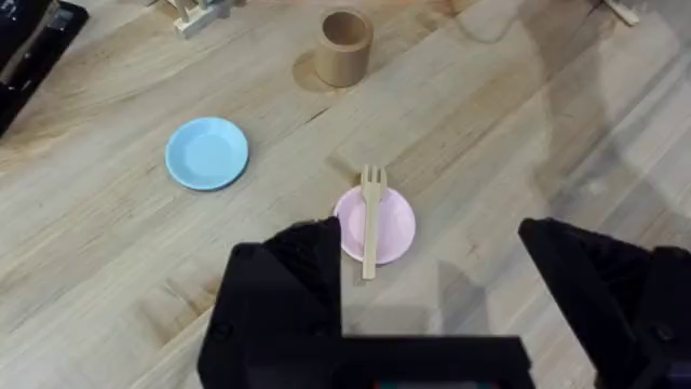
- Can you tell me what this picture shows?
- A black gripper hovers over a wooden surface with a pink plate that has a wooden fork lying across it, a blue plate, and a tan cylindrical cup.
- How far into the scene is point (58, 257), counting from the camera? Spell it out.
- Thirty-five centimetres.
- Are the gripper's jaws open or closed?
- They are open.
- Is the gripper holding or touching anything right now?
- No, the gripper doesn't appear to be holding anything.
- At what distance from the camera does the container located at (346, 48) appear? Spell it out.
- Thirty-nine centimetres.
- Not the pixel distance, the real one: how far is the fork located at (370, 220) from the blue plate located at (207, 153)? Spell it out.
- Eighteen centimetres.
